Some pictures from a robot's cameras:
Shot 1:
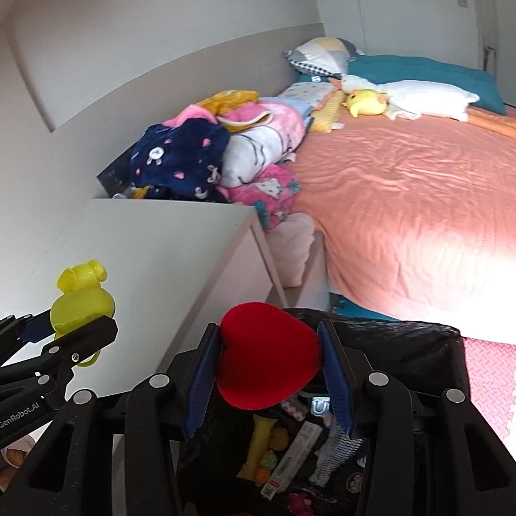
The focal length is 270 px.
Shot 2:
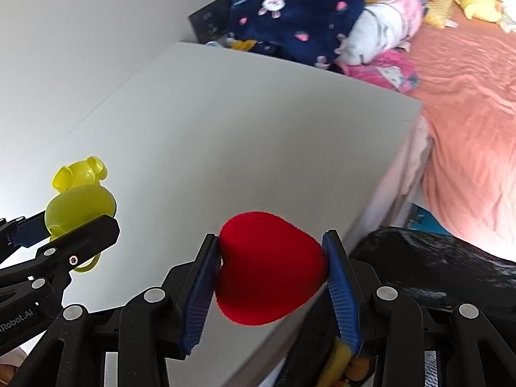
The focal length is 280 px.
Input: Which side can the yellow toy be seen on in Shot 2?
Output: Left
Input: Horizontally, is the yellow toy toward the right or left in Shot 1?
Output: Right
